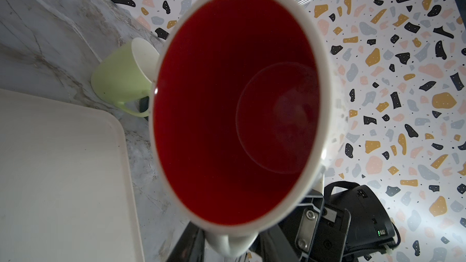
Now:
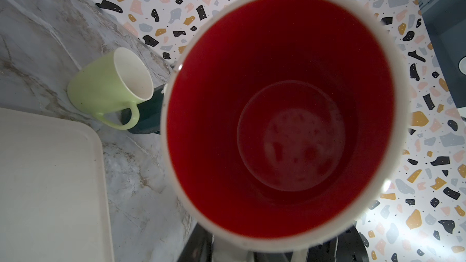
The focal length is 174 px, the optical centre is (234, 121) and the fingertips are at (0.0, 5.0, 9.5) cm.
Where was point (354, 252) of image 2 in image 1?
[374, 215]
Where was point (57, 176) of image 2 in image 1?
[87, 159]
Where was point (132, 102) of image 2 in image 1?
[149, 90]
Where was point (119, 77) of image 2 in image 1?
[137, 66]
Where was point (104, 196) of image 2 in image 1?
[129, 180]
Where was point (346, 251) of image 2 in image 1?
[365, 219]
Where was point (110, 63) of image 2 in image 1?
[129, 52]
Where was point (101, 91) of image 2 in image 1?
[121, 81]
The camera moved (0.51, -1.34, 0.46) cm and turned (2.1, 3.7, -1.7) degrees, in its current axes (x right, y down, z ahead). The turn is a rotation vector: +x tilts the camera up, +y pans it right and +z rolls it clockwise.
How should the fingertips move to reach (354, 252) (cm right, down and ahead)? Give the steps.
Same point in image 1: (374, 215)
Lens distortion: small, but non-square pixels can throw off triangulation
Depth by eye ≈ 19.4 cm
Right of the camera ≈ 13.4 cm
Down from the camera ≈ 13.6 cm
From the fingertips = (right, down, depth) - fingertips = (13.4, 13.6, 19.4) - (0.0, 5.0, 9.5) = (13.4, 8.6, 9.9) cm
Between the fingers? no
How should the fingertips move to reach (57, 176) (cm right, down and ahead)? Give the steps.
Same point in image 1: (87, 159)
Lens distortion: small, but non-square pixels can throw off triangulation
Depth by eye ≈ 22.3 cm
Right of the camera ≈ -22.8 cm
Down from the camera ≈ 6.6 cm
From the fingertips = (right, down, depth) - fingertips = (-22.8, 6.6, 22.3) - (0.0, 5.0, 9.5) = (-22.8, 1.6, 12.8) cm
Between the fingers? no
